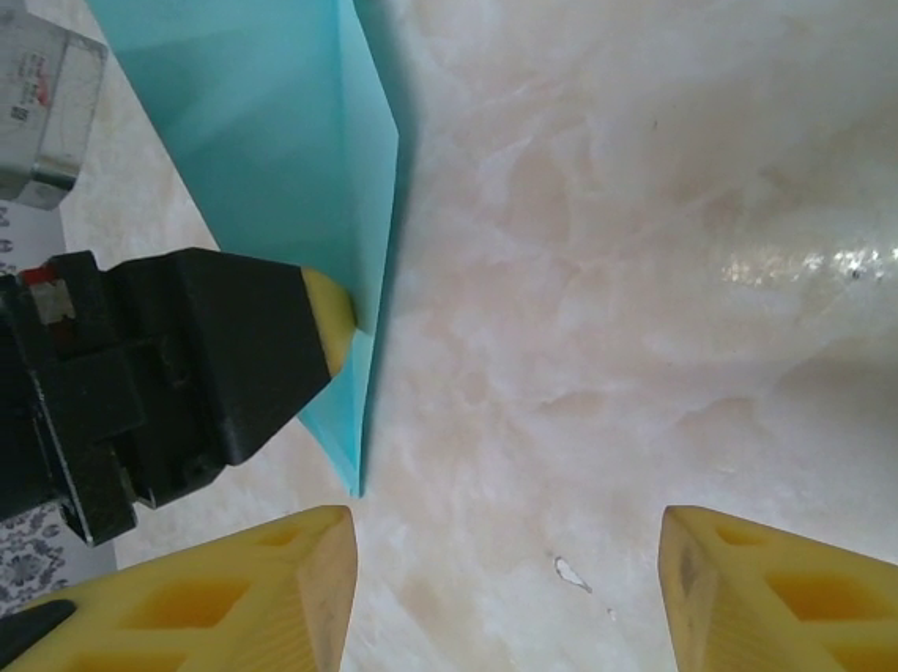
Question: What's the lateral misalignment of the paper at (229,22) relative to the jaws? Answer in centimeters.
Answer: 9.0 cm to the left

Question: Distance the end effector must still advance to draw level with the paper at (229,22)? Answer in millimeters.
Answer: 152 mm

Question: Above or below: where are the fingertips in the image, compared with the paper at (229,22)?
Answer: below

